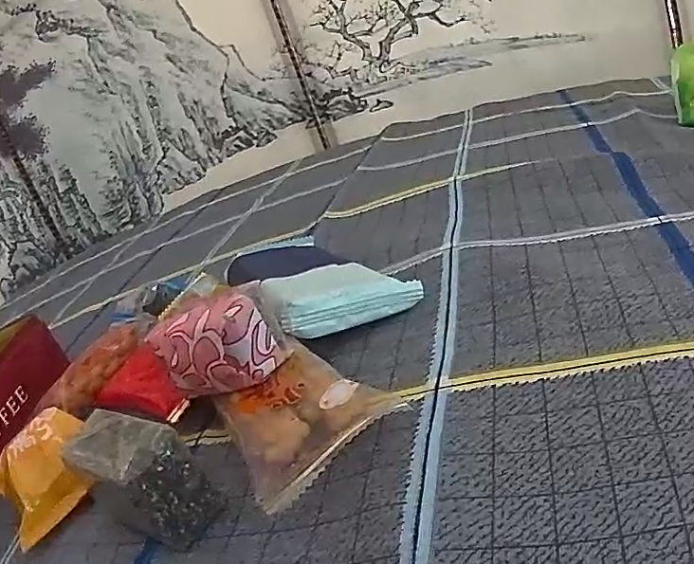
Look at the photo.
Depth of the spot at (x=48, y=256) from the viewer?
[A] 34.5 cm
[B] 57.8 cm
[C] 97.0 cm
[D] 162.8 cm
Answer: [C] 97.0 cm
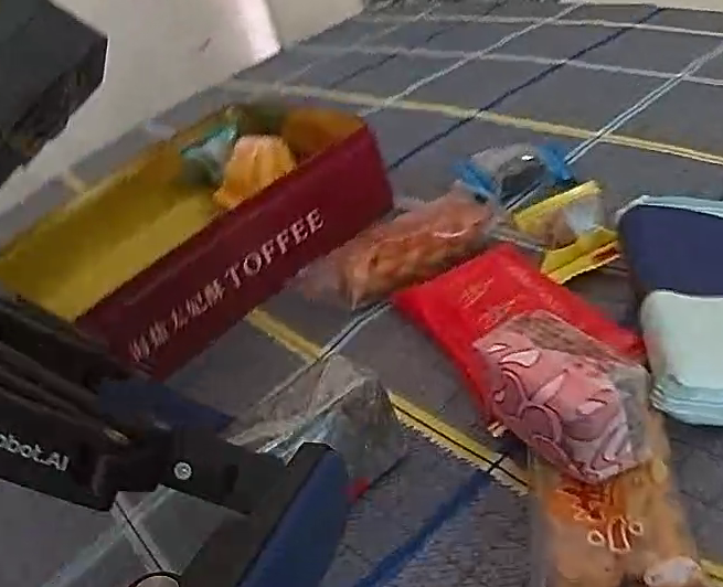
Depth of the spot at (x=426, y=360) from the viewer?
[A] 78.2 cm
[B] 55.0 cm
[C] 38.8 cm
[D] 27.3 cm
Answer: [D] 27.3 cm
